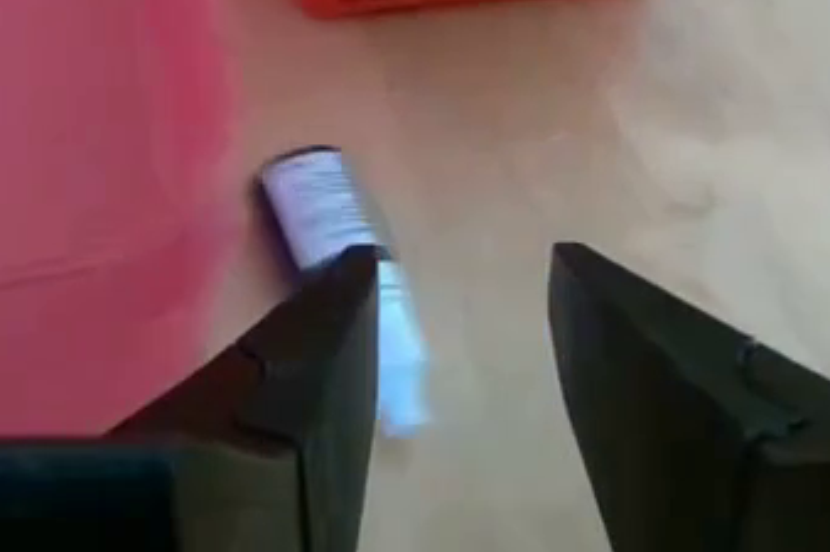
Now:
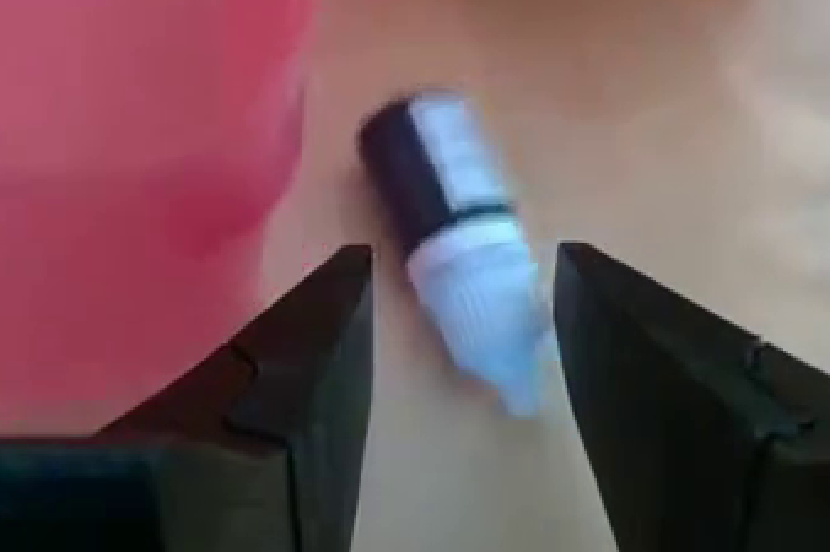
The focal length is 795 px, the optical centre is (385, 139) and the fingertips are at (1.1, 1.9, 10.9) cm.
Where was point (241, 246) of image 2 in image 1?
[172, 321]
